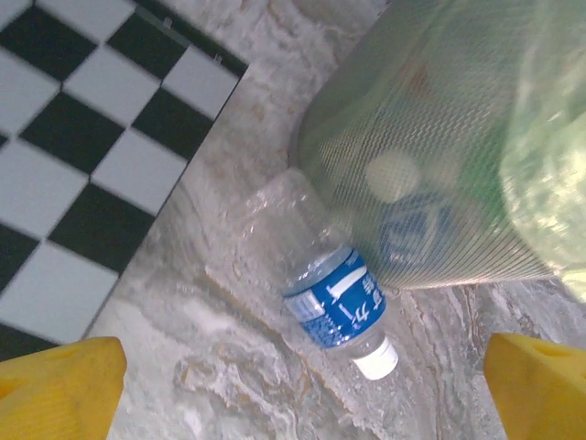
Query: How far away does the surface at (x=375, y=31) sit from the point where this was shot? I need it in mm. Leave out the unit.
Result: 244
Query: Need the farther of the round bin at (x=430, y=183) and the surface at (x=530, y=62) from the camera.
Result: round bin at (x=430, y=183)
Query: Find the depth of the surface at (x=484, y=424). I need it in mm. Leave out the unit.
Result: 351
Query: How far off is the surface at (x=438, y=86) from whoever took this picture? I need it in mm. Leave out the unit.
Result: 176
Query: What's the distance from my viewpoint to the surface at (x=241, y=224)? I need it in mm. Leave out the unit.
Result: 278
Query: What is the depth value of the surface at (x=296, y=214)? I need it in mm. Leave out the unit.
Result: 306
